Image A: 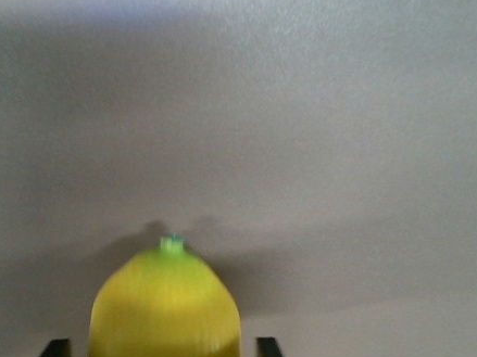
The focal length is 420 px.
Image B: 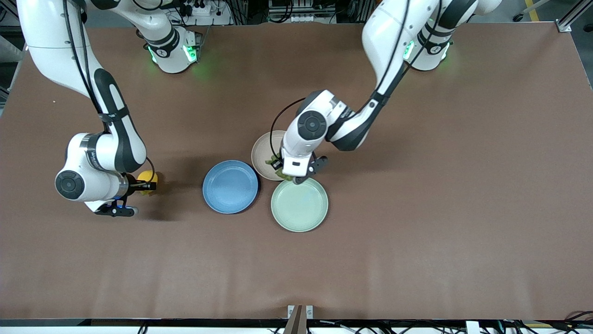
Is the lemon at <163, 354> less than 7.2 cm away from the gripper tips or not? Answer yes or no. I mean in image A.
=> yes
